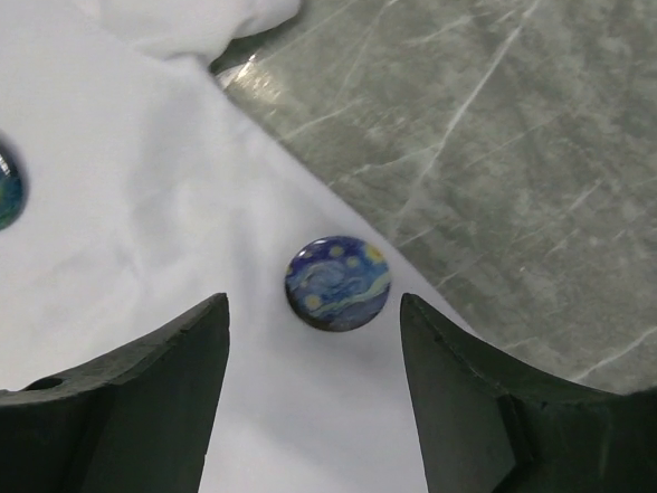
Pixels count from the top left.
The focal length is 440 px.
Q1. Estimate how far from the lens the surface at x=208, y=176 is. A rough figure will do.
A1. 7 inches

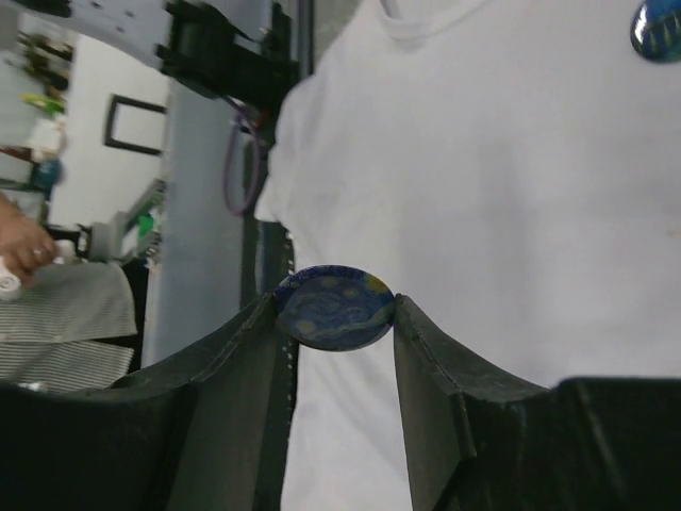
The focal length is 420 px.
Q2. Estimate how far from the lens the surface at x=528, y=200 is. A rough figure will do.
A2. 10 inches

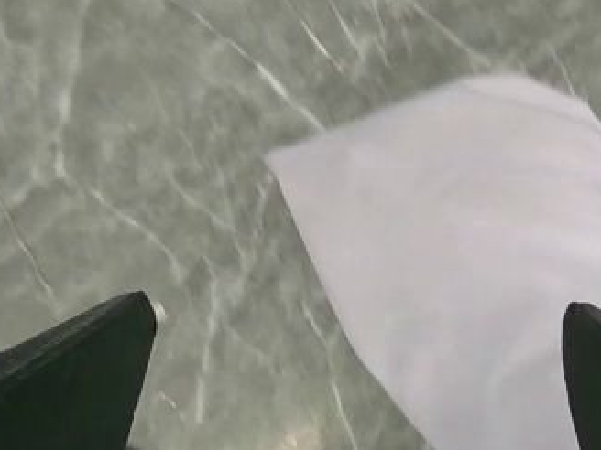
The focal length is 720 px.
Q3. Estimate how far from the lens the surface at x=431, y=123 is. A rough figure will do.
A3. 17 inches

